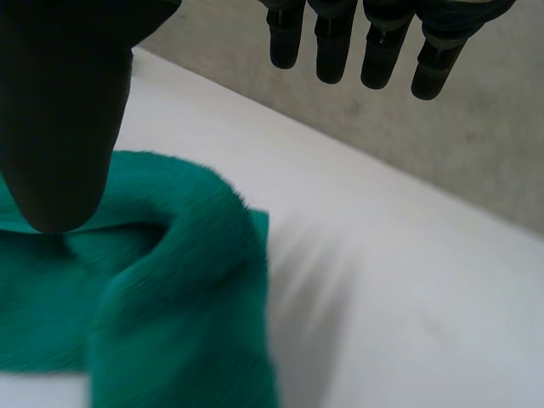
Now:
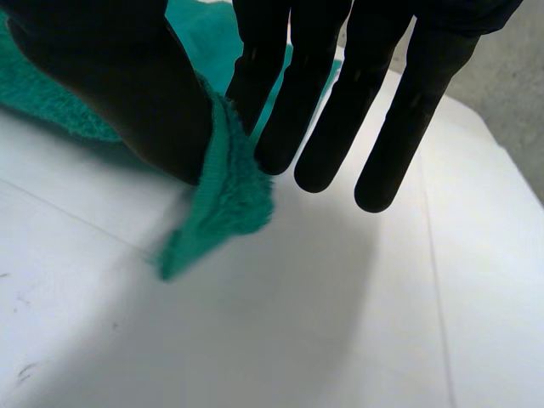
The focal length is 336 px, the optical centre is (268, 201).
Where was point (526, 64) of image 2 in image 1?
out of view
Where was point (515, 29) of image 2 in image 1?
out of view
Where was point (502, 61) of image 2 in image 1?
out of view
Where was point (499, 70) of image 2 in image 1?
out of view
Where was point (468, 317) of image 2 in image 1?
out of view
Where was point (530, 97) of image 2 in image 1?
out of view
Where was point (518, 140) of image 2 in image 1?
out of view
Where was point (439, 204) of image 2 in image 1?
out of view
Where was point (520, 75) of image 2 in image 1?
out of view
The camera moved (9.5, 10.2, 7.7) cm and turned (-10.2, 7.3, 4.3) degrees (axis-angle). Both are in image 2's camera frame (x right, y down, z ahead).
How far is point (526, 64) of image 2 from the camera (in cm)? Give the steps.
Same point in image 1: out of view, so can't triangulate
Estimated depth ≈ 51.3 cm
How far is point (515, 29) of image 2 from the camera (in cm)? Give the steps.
Same point in image 1: out of view, so can't triangulate
Estimated depth ≈ 49.2 cm
